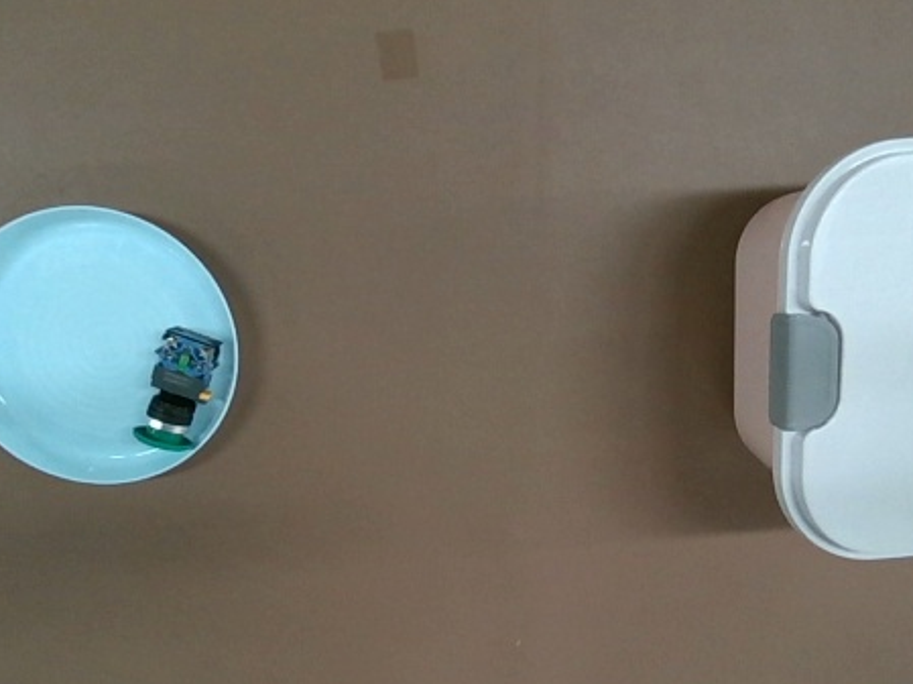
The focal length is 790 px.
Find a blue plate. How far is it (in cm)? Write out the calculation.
Position in the image: (62, 308)
Edges: (91, 208), (91, 481)
Size in the image = 481 − 208 = 273 px
Actual size ≈ 18.2 cm
Distance = focal length × actual size / size in the image = 790 × 18.2 / 273 = 52.7 cm
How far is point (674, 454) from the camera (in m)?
0.596
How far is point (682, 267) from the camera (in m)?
0.562
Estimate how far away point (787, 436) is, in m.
0.439
